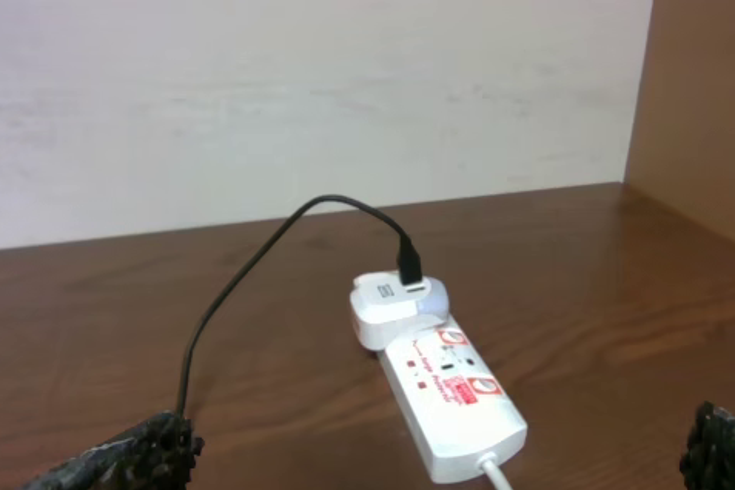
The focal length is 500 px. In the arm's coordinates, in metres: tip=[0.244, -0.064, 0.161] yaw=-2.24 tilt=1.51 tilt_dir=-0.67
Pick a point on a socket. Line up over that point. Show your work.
Socket: pixel (449, 392)
Where the gripper would land: below the picture
Error right in the picture ≈ 0.011 m
Error up in the picture ≈ 0.173 m
Picture right, in the arm's axes = (cos(yaw), sin(yaw)) = (cos(-2.24), sin(-2.24)) = (-0.620, -0.784)
Picture up, in the arm's axes = (-sin(yaw), cos(yaw)) = (0.784, -0.620)
Move = error right × picture right + error up × picture up = 0.011 × (-0.620, -0.784) + 0.173 × (0.784, -0.620) = (0.129, -0.116) m
New position = tip + move = (0.244, -0.064) + (0.129, -0.116) = (0.373, -0.180) m
Length of the move = √(0.129² + (-0.116)²) = 0.173 m
Lined up before the move (within 0.02 m)? 0.173 ≥ 0.02, so no
